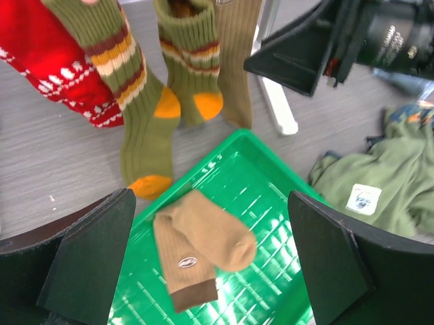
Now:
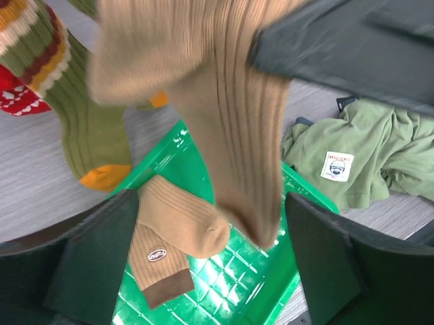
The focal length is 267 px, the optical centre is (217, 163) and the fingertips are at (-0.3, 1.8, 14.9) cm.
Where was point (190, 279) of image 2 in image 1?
[215, 290]
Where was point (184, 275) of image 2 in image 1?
[210, 284]
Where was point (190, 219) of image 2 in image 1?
[220, 233]
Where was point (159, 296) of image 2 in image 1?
[185, 302]
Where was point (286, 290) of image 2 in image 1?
[303, 316]
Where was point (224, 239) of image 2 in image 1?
[251, 256]
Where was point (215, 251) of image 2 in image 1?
[241, 266]
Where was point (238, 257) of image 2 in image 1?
[262, 275]
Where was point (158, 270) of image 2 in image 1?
[187, 277]
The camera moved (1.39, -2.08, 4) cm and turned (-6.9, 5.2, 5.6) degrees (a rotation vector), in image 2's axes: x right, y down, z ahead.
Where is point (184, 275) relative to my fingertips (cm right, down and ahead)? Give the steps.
In image 1: (210, 284)
Lens distortion: small
Corrected for the turn = (210, 284) rotated by (6.9, -5.2, -5.6) degrees = (196, 249)
Disparity in y = 249 − 275 = -26 px
Pixels from centre = 249 − 163 = 86 px
Depth = (focal length × move down − pixels from centre × move ahead) ÷ disparity = (267 × (-2.08) − 86 × 4) ÷ (-26) = (-555.36 − 344) ÷ (-26) = -899.36 ÷ (-26) = 34.6 cm
Right of the camera = (x − centre x) × depth ÷ focal length = (184 − 217) × 34.6 ÷ 267 = -4.3 cm
Down from the camera = (y − centre y) × depth ÷ focal length = (275 − 163) × 34.6 ÷ 267 = 14.5 cm
Offset = (right, down, depth) − fingertips = (-4.3, 14.5, 34.6) − (-0.3, 1.8, 14.9) = (-4.0, 12.7, 19.7) cm
If I closed now, would that point be between the fingertips? no
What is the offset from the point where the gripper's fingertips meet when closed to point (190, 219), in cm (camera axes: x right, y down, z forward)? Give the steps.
In image 1: (220, 233)
Lens distortion: small
Corrected for the turn = (220, 233) rotated by (6.9, -5.2, -5.6) degrees = (201, 200)
Disparity in y = 200 − 219 = -19 px
Pixels from centre = 200 − 163 = 37 px
Depth = (focal length × move down − pixels from centre × move ahead) ÷ disparity = (267 × (-2.08) − 37 × 4) ÷ (-19) = (-555.36 − 148) ÷ (-19) = -703.36 ÷ (-19) = 37.0 cm
Right of the camera = (x − centre x) × depth ÷ focal length = (190 − 217) × 37.0 ÷ 267 = -3.7 cm
Down from the camera = (y − centre y) × depth ÷ focal length = (219 − 163) × 37.0 ÷ 267 = 7.8 cm
Offset = (right, down, depth) − fingertips = (-3.7, 7.8, 37.0) − (-0.3, 1.8, 14.9) = (-3.4, 6.0, 22.1) cm
If I closed now, would that point be between the fingertips? no
